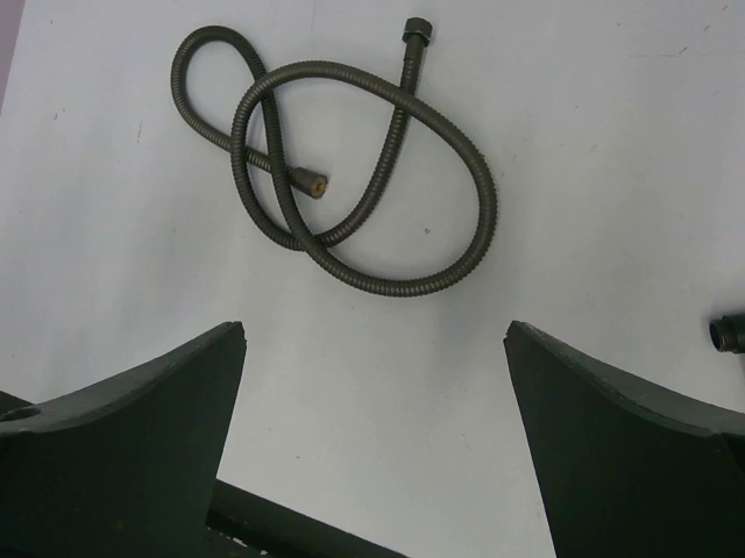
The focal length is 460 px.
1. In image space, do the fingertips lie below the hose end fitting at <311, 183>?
Yes.
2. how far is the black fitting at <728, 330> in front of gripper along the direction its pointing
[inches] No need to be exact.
Approx. 3in.
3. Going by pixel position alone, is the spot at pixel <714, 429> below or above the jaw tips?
Below.
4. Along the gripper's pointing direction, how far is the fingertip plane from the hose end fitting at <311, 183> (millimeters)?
Approx. 229mm.
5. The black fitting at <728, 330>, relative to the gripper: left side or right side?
Right.
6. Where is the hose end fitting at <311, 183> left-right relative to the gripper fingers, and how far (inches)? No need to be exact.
Left 2in.
